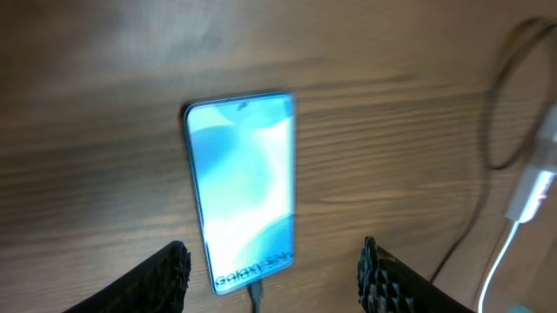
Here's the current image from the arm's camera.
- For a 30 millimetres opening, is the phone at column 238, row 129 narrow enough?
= No.
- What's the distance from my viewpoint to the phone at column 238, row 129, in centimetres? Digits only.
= 18.8
